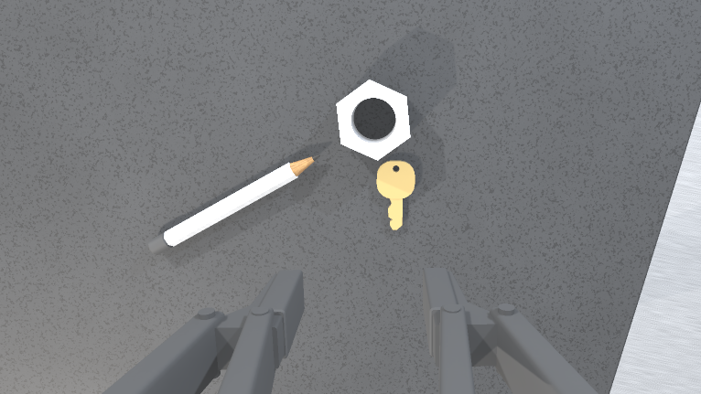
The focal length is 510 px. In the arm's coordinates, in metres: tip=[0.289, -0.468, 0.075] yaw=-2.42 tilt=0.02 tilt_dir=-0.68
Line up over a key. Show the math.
Key: pixel (395, 187)
Spot straight below the gripper: (375, 203)
Offset right in the image ~ 0.013 m
Offset up in the image ~ 0.010 m
Image right, in the arm's axes = (cos(yaw), sin(yaw)) = (cos(-2.42), sin(-2.42)) = (-0.751, -0.661)
Image up, in the arm's axes = (-sin(yaw), cos(yaw)) = (0.661, -0.751)
Move = offset right * image right + offset up * image up = 0.013 * (-0.751, -0.661) + 0.010 * (0.661, -0.751) = (-0.003, -0.016) m
Goal = tip + move = (0.289, -0.468) + (-0.003, -0.016) = (0.286, -0.484) m
Distance to move = sqrt((-0.003)**2 + (-0.016)**2) = 0.016 m
Lined up to begin with (within 0.02 m)? 0.016 < 0.02, so yes
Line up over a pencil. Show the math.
Pencil: pixel (229, 206)
Spot straight below the gripper: (375, 203)
Offset right in the image ~ -0.084 m
Offset up in the image ~ 0.002 m
Image right, in the arm's axes = (cos(yaw), sin(yaw)) = (cos(-2.42), sin(-2.42)) = (-0.751, -0.661)
Image up, in the arm's axes = (-sin(yaw), cos(yaw)) = (0.661, -0.751)
Move = offset right * image right + offset up * image up = -0.084 * (-0.751, -0.661) + 0.002 * (0.661, -0.751) = (0.064, 0.054) m
Goal = tip + move = (0.289, -0.468) + (0.064, 0.054) = (0.353, -0.414) m
Distance to move = sqrt(0.064**2 + 0.054**2) = 0.084 m
Lined up to begin with (within 0.02 m)? 0.084 >= 0.02, so no
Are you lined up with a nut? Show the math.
Nut: pixel (361, 141)
Spot straight below the gripper: (375, 203)
Offset right in the image ~ -0.005 m
Offset up in the image ~ 0.039 m
Image right, in the arm's axes = (cos(yaw), sin(yaw)) = (cos(-2.42), sin(-2.42)) = (-0.751, -0.661)
Image up, in the arm's axes = (-sin(yaw), cos(yaw)) = (0.661, -0.751)
Move = offset right * image right + offset up * image up = -0.005 * (-0.751, -0.661) + 0.039 * (0.661, -0.751) = (0.030, -0.026) m
Goal = tip + move = (0.289, -0.468) + (0.030, -0.026) = (0.319, -0.494) m
Distance to move = sqrt(0.030**2 + (-0.026)**2) = 0.040 m
Lined up (within 0.02 m)? 0.040 >= 0.02, so no
